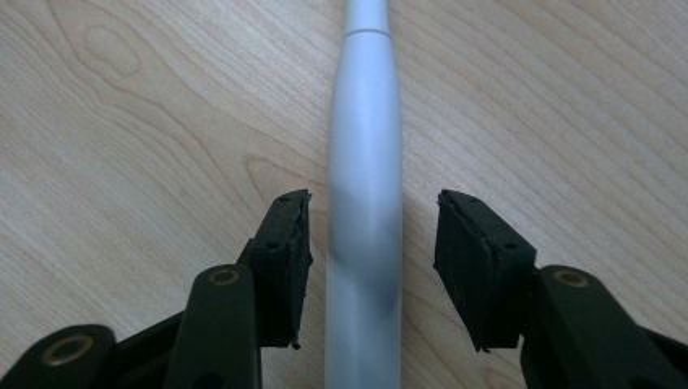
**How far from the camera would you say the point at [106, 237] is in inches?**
It's 5 inches away.

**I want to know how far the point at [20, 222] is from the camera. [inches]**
It's roughly 5 inches from the lens.

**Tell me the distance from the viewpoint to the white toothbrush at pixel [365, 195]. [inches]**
Maybe 4 inches.

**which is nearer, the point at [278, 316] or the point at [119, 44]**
Closer: the point at [278, 316]

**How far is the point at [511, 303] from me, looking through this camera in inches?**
Somewhere near 3 inches.

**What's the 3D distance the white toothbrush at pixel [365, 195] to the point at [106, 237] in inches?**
Estimated: 4 inches.

